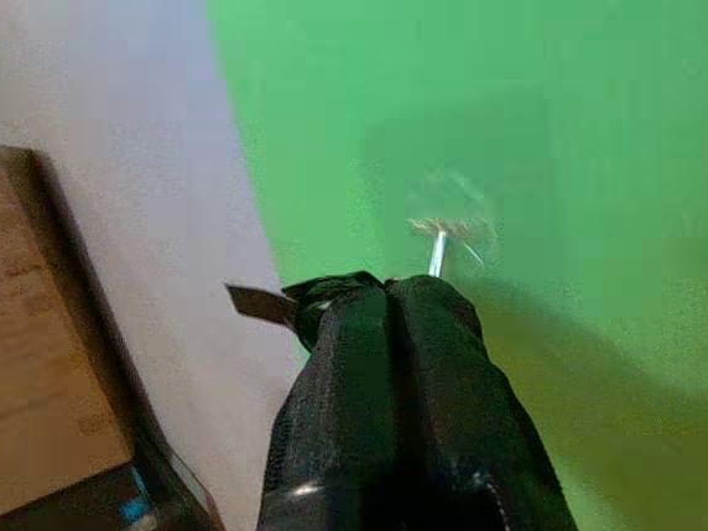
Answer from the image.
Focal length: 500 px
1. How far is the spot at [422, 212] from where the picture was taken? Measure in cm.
12 cm
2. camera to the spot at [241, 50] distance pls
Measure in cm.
17 cm
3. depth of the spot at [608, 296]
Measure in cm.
9 cm
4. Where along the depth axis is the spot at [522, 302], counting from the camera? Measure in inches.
4 in
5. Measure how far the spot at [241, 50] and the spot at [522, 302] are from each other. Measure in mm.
123 mm
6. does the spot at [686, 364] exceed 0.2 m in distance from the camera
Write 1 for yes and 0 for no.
0
